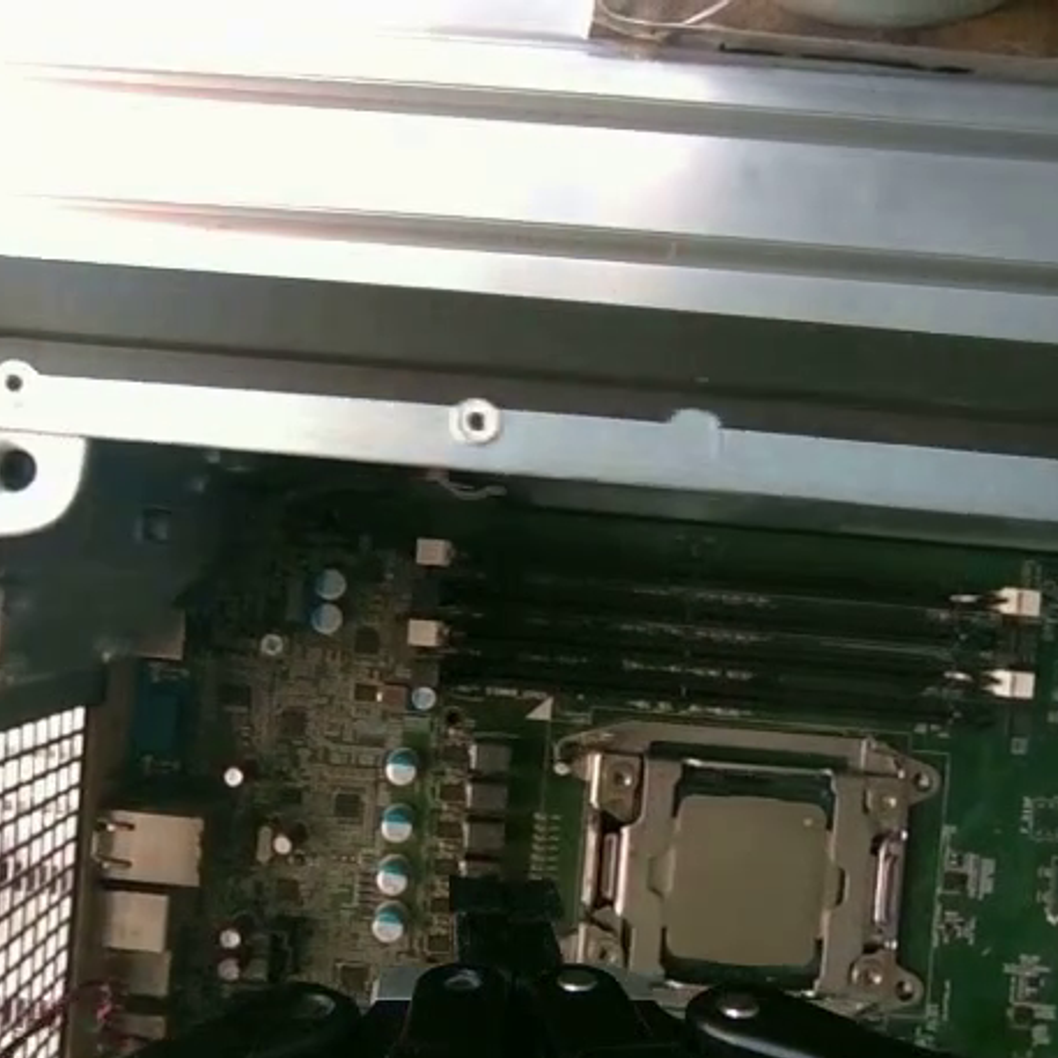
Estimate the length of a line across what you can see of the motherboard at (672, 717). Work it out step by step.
Physical size ≈ 12.3 cm
Opposite edges: (648, 983), (691, 525)
Size in pixels = √((691 - 648)² + (983 - 525)²) = 460 px
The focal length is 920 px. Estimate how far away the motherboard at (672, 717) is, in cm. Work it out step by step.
Distance = focal length × physical size / size in pixels = 920 × 12.3 / 460 = 24.6 cm
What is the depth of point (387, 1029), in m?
0.109
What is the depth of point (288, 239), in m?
0.279
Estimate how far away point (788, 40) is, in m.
0.269
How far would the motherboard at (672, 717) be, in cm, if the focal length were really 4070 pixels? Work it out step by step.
Distance = focal length × physical size / size in pixels = 4070 × 12.3 / 460 = 108.8 cm
